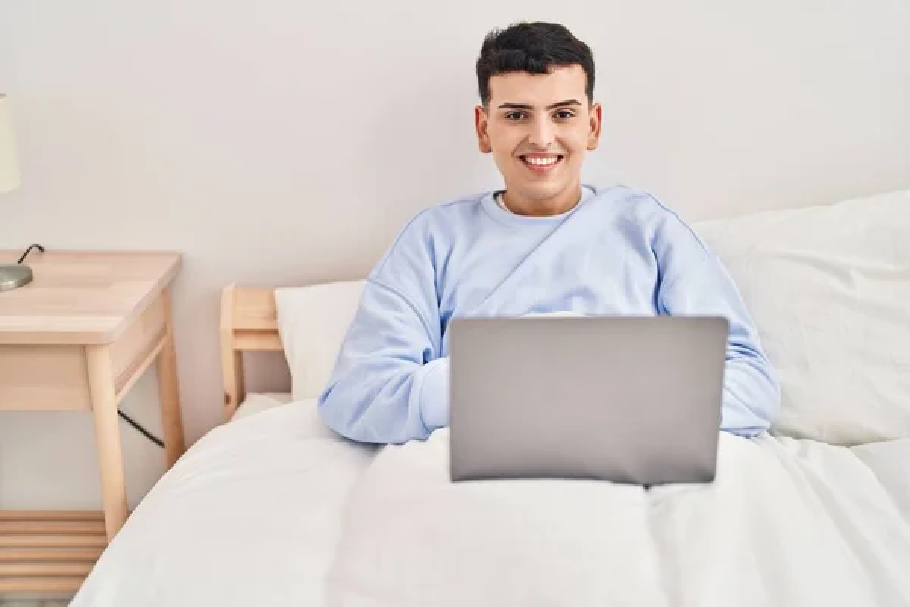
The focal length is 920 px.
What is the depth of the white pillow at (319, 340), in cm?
157.3
